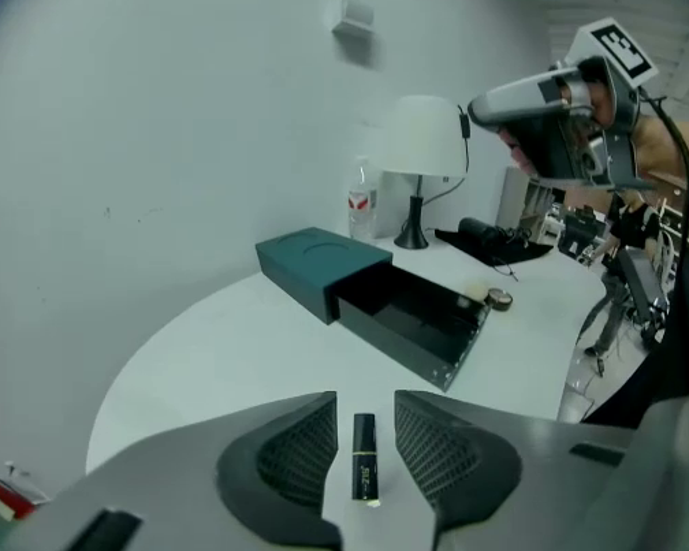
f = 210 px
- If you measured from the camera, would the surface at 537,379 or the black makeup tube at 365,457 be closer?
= black makeup tube at 365,457
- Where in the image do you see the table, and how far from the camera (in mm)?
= 205,356, 266mm
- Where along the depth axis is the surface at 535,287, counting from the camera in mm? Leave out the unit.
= 350
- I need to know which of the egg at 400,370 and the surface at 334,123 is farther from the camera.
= can't see any egg
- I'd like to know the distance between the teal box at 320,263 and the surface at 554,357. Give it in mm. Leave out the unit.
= 398
